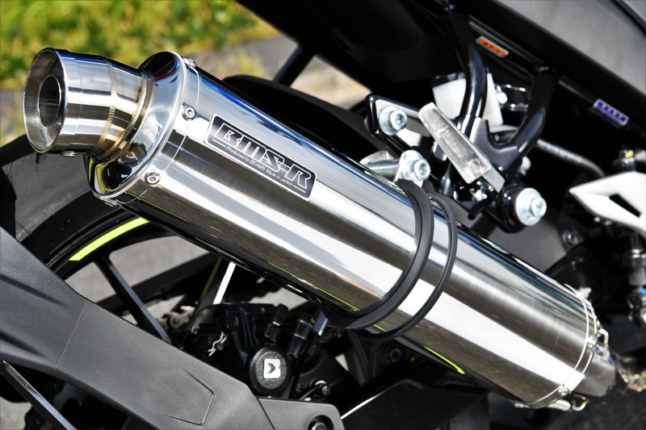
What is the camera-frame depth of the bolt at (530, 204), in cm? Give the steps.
Edges: (529, 187), (529, 226)
Real span parallel to the image plane ≈ 2.7 cm
Apparent span = 226 - 187 = 39 px
Focal length ≈ 1250 px
Distance = focal length · real span / apparent span = 1250 · 2.7 / 39 = 86.5 cm
